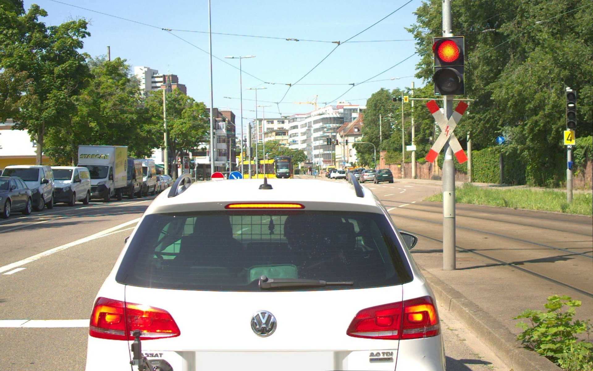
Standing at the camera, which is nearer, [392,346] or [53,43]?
[392,346]

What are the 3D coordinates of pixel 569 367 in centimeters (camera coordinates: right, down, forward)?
(183, 122, 704)

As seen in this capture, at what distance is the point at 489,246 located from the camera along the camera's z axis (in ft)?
59.2

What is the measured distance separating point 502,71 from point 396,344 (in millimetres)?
58378

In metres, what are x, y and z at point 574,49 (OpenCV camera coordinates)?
(13.31, -6.28, 50.44)

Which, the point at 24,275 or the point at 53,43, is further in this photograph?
the point at 53,43

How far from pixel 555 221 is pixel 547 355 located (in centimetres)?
1862

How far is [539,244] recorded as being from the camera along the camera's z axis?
1854cm

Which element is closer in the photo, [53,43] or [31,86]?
[31,86]

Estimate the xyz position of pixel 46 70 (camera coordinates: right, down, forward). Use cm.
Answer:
(-1281, -572, 5475)

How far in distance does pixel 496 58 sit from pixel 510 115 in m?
3.95

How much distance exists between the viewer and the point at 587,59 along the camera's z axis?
5163 centimetres

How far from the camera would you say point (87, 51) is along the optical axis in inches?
2264

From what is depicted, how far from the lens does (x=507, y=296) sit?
11.0 metres

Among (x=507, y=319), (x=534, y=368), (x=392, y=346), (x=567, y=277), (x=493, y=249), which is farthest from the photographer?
(x=493, y=249)

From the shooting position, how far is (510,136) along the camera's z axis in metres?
68.5

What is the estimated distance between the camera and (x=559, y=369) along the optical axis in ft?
23.7

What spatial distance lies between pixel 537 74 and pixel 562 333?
47.0 m

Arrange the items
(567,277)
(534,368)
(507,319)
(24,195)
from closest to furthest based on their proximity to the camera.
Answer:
(534,368)
(507,319)
(567,277)
(24,195)

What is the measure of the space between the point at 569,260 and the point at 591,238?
15.3 feet

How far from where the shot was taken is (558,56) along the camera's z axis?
173 feet

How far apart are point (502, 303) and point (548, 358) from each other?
2982mm

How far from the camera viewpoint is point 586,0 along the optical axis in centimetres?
5367
